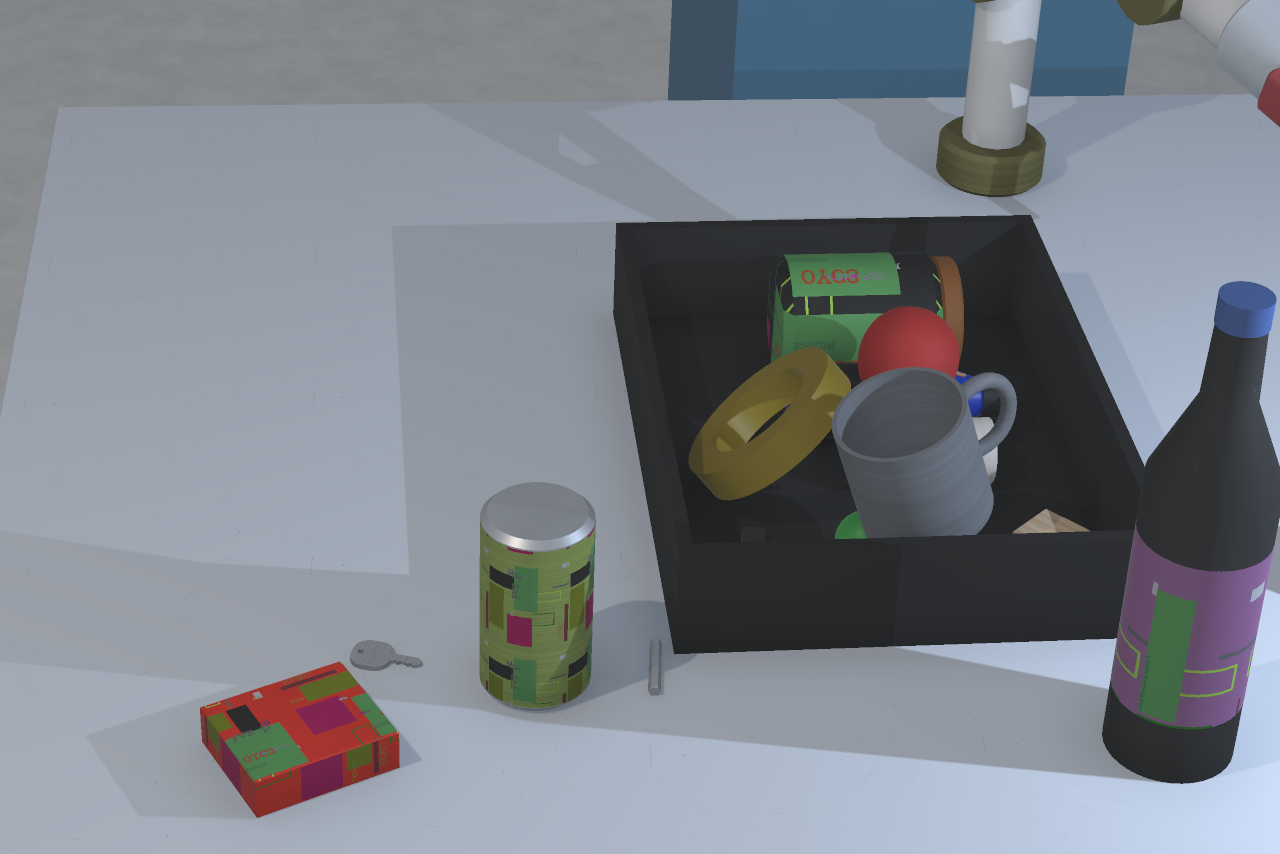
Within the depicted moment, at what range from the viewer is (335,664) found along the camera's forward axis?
62.49 inches

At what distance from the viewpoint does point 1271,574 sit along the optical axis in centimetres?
173.9

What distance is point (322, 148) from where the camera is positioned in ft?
7.158

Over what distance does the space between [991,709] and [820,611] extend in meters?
0.117

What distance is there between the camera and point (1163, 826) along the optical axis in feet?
5.031

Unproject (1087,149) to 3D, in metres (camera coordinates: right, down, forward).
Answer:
(0.364, -0.225, 2.225)

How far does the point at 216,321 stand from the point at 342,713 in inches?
19.19

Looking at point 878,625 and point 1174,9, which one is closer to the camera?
point 878,625

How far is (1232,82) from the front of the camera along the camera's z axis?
4053 mm

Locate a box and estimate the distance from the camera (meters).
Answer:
[299,738], 1.531 meters

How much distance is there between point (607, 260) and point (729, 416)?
0.946ft

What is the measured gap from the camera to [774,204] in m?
2.129

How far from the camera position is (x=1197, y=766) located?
5.116 ft

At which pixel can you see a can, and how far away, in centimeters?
(536, 595), 155.0 centimeters

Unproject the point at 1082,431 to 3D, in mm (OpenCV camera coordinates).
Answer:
(293, 3, 1812)

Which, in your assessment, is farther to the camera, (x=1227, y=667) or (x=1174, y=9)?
(x=1174, y=9)

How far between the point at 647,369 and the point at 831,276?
0.535 feet

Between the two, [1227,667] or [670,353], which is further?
[670,353]

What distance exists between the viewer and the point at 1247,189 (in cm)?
217.6
